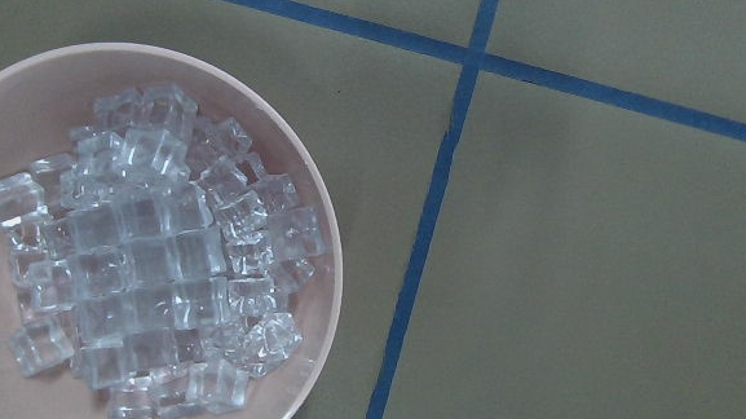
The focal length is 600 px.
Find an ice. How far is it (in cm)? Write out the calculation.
Location: (39, 344)
Edges: (29, 322), (50, 366)
Span in the image = sqrt((50 - 29)^2 + (366 - 322)^2) = 49 px
Real span ≈ 2.6 cm
Distance = focal length * real span / span in the image = 600 * 2.6 / 49 = 31.8 cm
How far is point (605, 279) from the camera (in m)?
0.357
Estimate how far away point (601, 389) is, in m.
0.361
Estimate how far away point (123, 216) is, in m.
0.296
